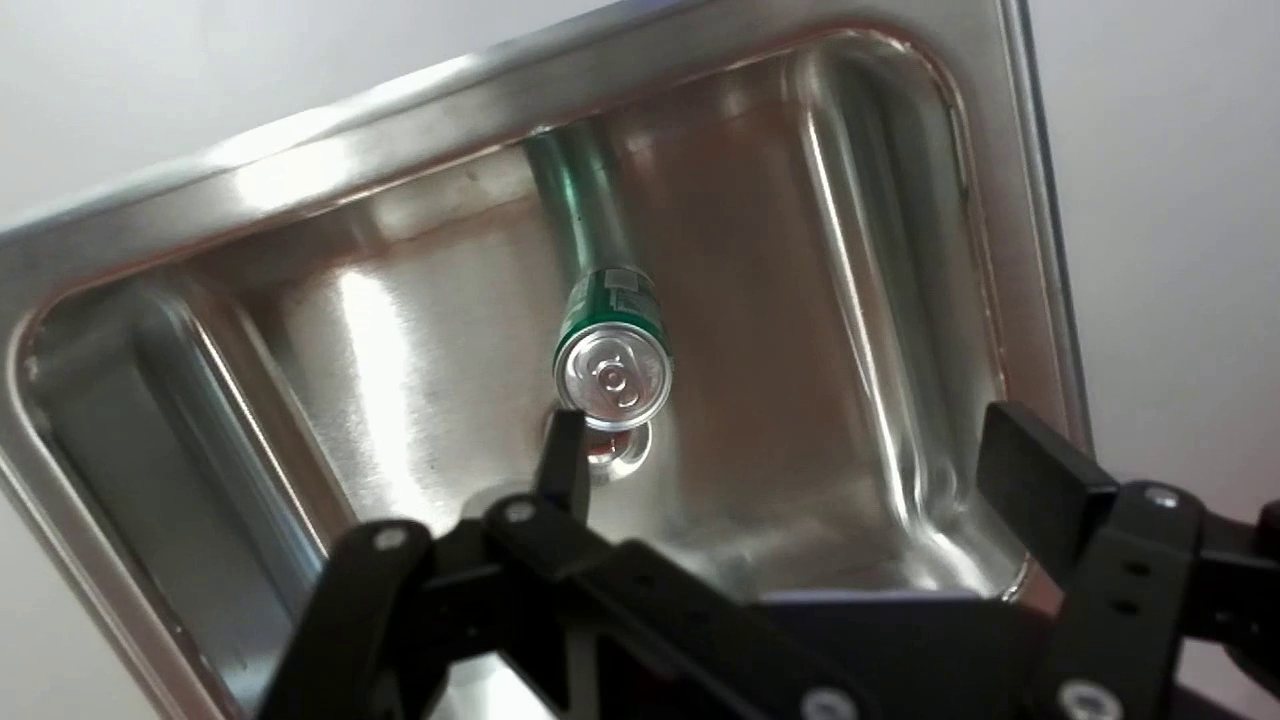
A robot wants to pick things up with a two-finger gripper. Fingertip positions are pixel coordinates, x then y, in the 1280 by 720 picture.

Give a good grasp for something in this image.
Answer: [[536, 343], [690, 351]]

